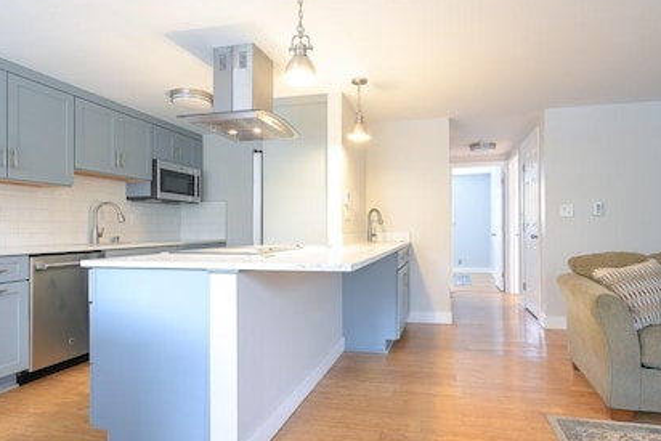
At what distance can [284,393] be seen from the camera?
221 cm

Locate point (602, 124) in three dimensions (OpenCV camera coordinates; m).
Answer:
(2.51, -0.89, 3.93)

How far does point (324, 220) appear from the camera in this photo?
11.7 ft

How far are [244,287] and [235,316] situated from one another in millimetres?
126

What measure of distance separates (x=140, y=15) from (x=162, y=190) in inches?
84.9

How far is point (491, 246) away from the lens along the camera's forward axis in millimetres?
8571

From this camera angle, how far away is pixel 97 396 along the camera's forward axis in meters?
1.86

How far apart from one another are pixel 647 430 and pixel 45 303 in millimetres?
3497

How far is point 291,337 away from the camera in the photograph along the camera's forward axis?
7.59ft

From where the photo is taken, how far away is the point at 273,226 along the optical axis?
12.2 feet

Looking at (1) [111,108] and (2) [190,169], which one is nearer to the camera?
(1) [111,108]

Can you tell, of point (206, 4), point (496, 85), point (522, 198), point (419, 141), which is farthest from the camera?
point (522, 198)

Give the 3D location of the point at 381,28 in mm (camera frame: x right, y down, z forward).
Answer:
(281, -1073, 2369)

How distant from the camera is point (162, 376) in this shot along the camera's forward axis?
5.81 feet

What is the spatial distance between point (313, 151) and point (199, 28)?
57.3 inches

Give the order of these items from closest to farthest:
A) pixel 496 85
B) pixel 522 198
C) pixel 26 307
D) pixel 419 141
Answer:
pixel 26 307
pixel 496 85
pixel 419 141
pixel 522 198

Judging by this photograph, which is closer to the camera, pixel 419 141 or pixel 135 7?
pixel 135 7

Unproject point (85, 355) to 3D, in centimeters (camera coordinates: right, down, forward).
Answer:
(-185, 102, 321)

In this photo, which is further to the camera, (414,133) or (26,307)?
(414,133)

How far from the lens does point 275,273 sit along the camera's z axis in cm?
210

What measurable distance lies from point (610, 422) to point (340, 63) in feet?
8.47

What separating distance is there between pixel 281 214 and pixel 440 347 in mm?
1742

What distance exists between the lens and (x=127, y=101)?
3720 mm
